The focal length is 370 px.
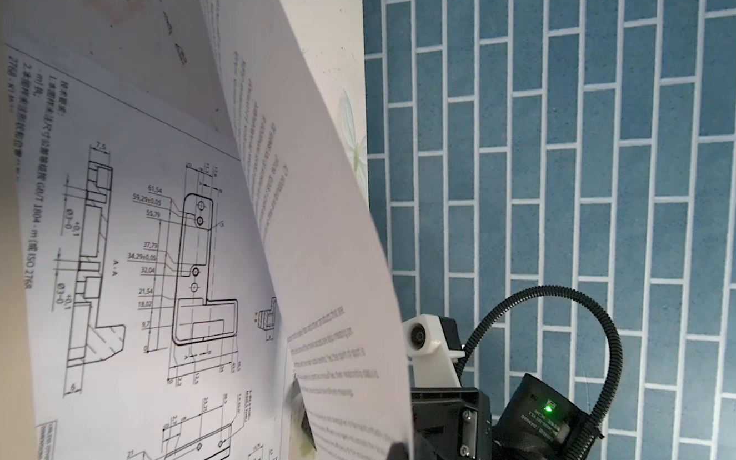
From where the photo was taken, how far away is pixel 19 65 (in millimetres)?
133

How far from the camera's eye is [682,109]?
400 mm

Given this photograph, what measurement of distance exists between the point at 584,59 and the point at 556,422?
391mm

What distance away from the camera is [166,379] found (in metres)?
0.185

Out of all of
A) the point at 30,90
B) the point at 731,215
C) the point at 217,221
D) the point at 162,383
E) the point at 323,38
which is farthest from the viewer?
the point at 731,215

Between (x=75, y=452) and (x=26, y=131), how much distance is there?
107mm

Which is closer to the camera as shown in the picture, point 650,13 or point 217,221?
point 217,221

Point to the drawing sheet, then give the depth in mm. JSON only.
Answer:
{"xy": [148, 281], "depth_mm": 176}

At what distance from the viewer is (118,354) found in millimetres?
163

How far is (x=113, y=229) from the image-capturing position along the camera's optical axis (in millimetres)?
162

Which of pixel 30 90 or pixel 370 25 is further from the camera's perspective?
pixel 370 25

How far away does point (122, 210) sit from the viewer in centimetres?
16.5

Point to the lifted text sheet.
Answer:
(314,234)

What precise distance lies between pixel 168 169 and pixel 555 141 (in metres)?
0.430

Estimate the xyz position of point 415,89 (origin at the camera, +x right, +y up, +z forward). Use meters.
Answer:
(0.067, 0.176, 0.505)

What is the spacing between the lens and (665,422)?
42.7 cm

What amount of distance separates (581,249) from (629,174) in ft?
0.333

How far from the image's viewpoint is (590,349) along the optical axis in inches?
17.83

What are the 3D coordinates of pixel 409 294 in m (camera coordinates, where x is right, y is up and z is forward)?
(0.061, -0.088, 0.527)
